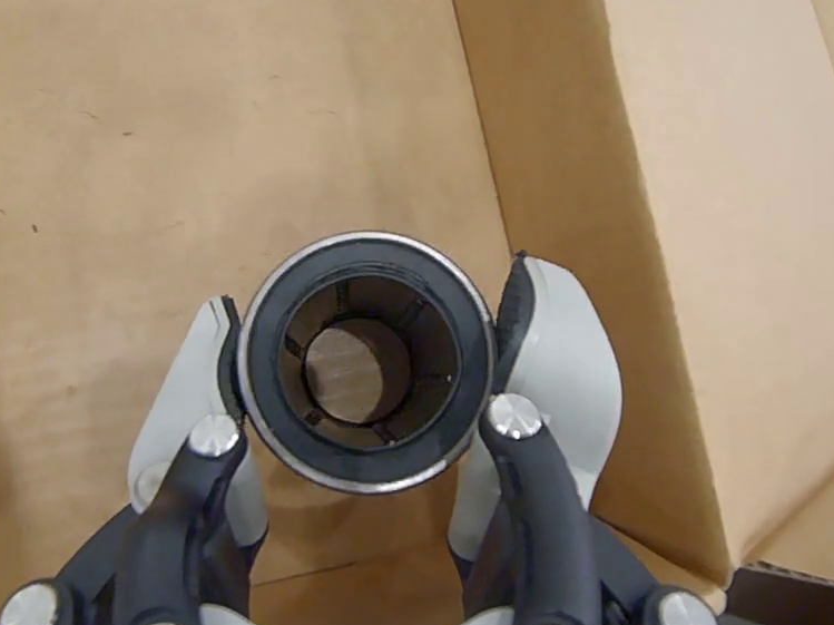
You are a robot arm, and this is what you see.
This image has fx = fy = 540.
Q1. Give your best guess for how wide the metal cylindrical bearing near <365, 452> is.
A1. roughly 49 mm

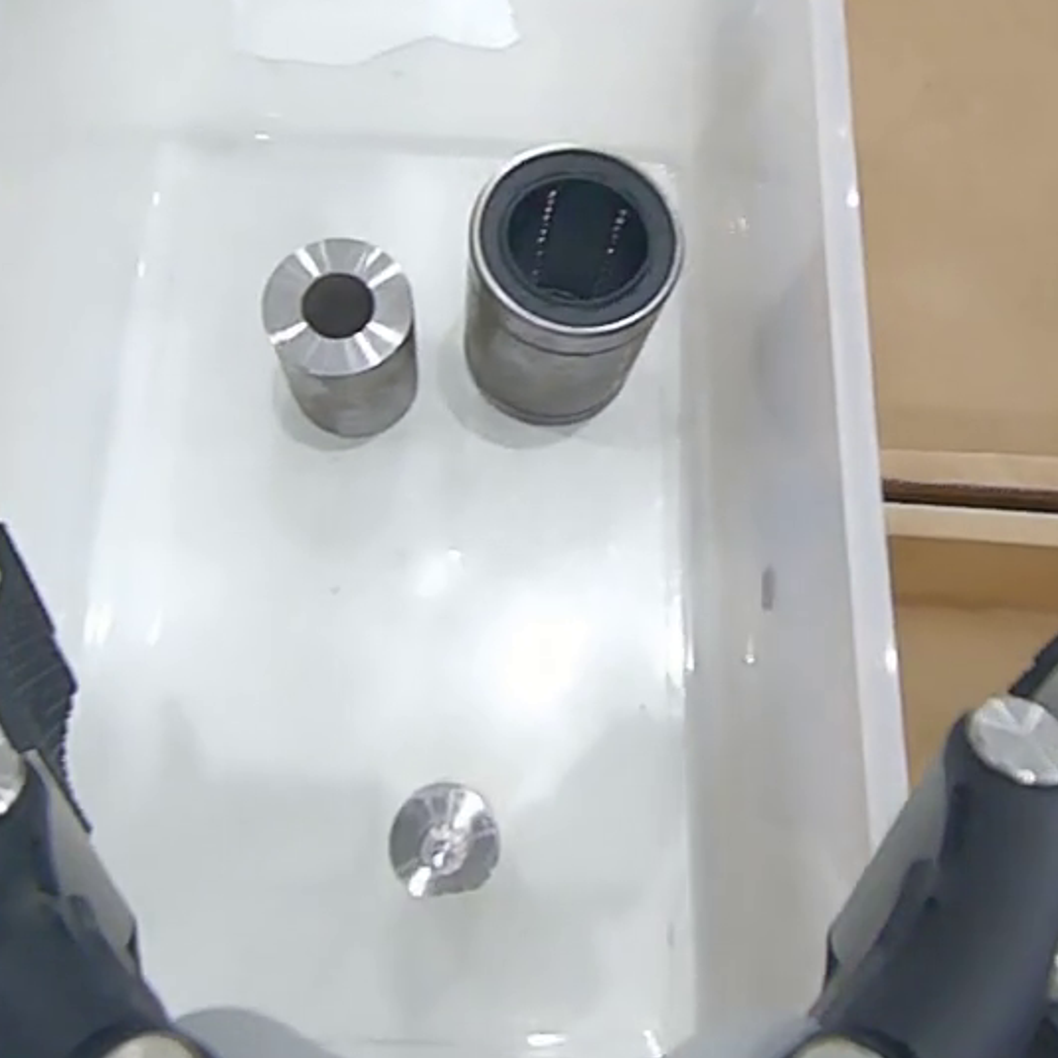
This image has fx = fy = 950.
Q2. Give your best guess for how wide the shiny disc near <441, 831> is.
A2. roughly 25 mm

